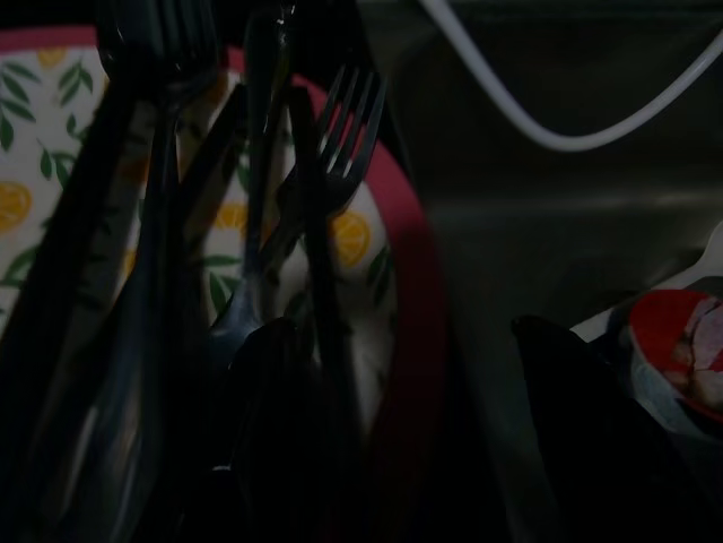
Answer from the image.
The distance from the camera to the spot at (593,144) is 34.0 cm.
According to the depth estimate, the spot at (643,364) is 33.8 cm from the camera.
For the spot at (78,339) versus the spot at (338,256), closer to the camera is the spot at (78,339).
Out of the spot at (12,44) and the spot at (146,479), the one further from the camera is the spot at (12,44).
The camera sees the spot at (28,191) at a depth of 14.4 cm.
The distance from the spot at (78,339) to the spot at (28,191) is 6.9 cm.
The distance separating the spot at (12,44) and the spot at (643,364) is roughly 40.5 cm.
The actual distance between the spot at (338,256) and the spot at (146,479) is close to 6.9 cm.
